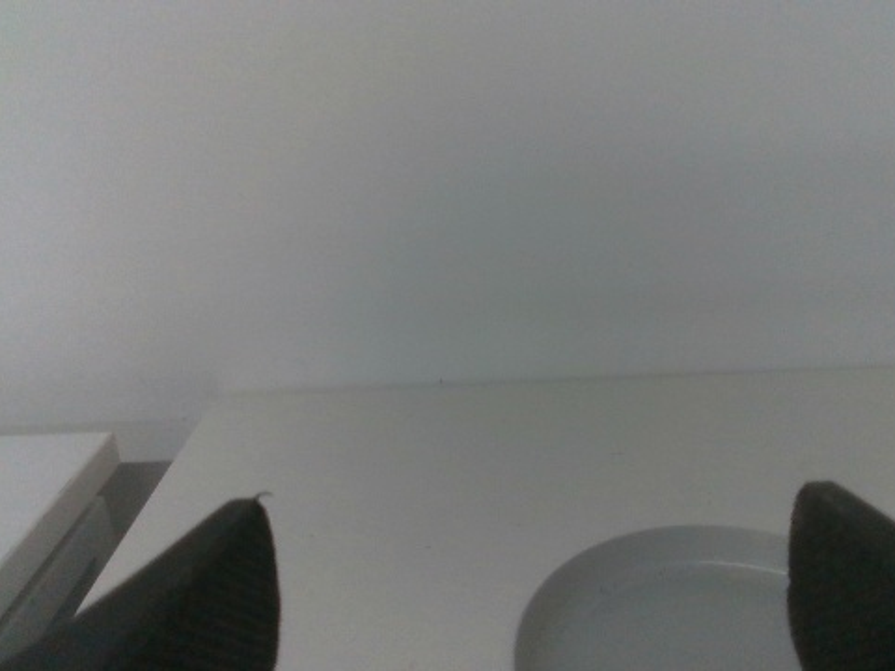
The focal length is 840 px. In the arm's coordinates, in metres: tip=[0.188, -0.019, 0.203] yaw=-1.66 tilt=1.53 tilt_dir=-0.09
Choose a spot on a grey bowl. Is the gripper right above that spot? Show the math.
Grey bowl: at (674, 597)
Going straight down, the gripper lands: below the picture
Gap right in the picture: about 0.081 m
Gap up in the picture: about 0.233 m
Picture right, in the arm's axes = (cos(yaw), sin(yaw)) = (cos(-1.66), sin(-1.66)) = (-0.089, -0.996)
Picture up, in the arm's axes = (-sin(yaw), cos(yaw)) = (0.996, -0.089)
Move = gap right * picture right + gap up * picture up = 0.081 * (-0.089, -0.996) + 0.233 * (0.996, -0.089) = (0.225, -0.101) m
New position = tip + move = (0.188, -0.019) + (0.225, -0.101) = (0.413, -0.120) m
Distance to move = sqrt(0.225^2 + (-0.101)^2) = 0.247 m
Lined up (within 0.02 m)? 0.247 >= 0.02, so no
